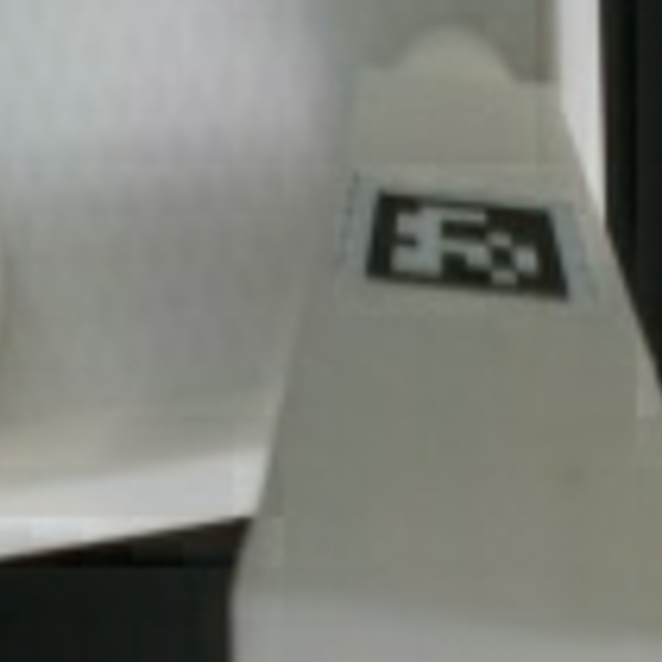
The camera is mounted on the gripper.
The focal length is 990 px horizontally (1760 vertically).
From the camera, how far is the spot at pixel x=627, y=198 (centimetres)? -> 18.9
The spot at pixel x=66, y=59 — depth (centimetres)? -> 19.3
Depth reading at the spot at pixel x=602, y=488 (centimetres)? -> 7.1
Is the spot at pixel x=53, y=249 nearer the camera than the spot at pixel x=570, y=356 is? -> no
